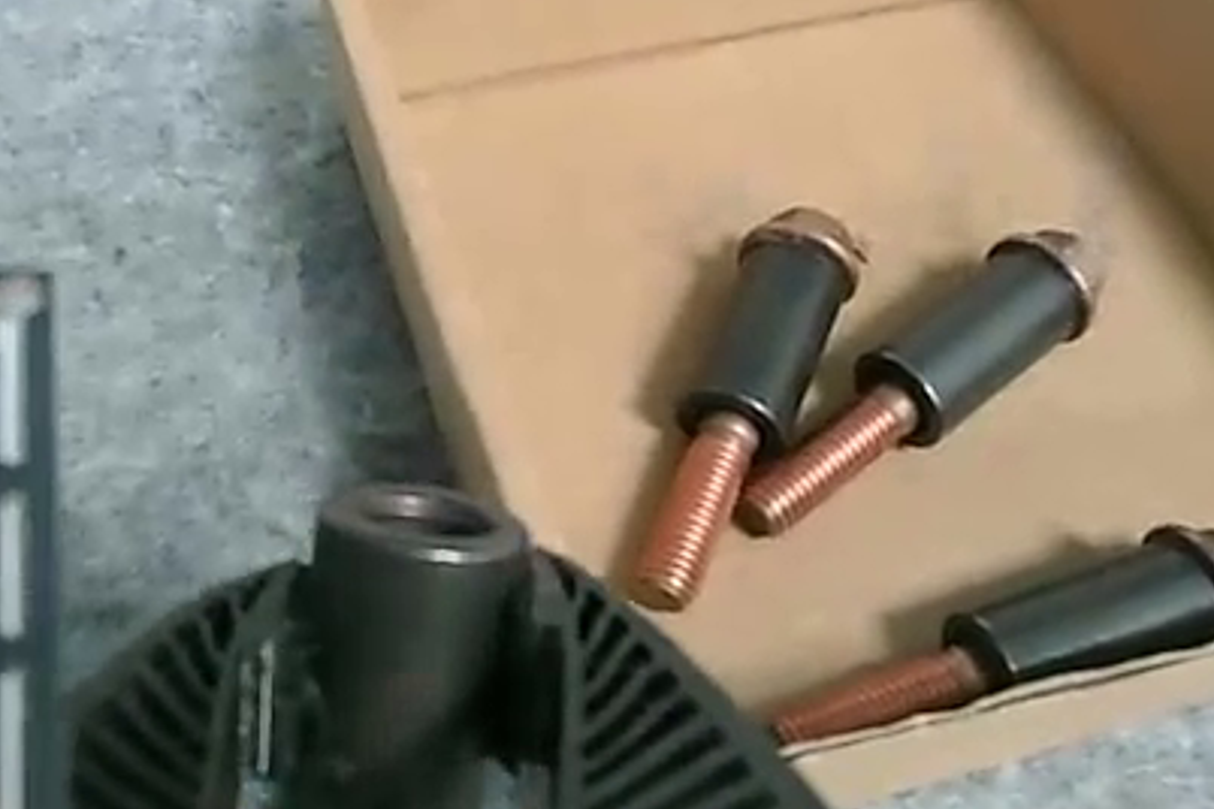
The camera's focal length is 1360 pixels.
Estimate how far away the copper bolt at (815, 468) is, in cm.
20.9
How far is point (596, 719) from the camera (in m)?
0.10
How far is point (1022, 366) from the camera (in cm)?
21.0
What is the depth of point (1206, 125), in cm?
23.7
